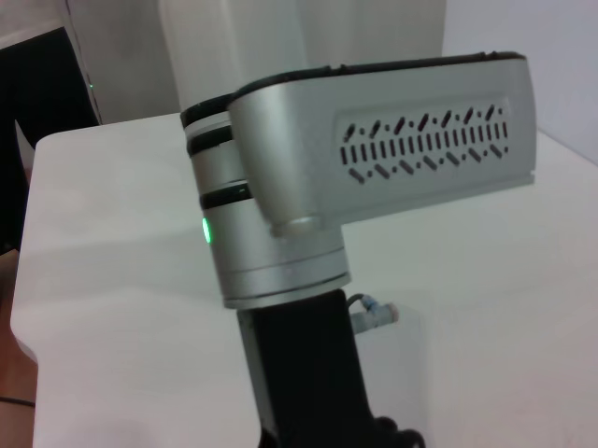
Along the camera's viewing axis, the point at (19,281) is 50.0 cm out.
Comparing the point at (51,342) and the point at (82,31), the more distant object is the point at (82,31).
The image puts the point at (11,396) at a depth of 141.3 cm.
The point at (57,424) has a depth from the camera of 37.7 cm.
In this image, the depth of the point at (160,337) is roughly 43.8 cm.
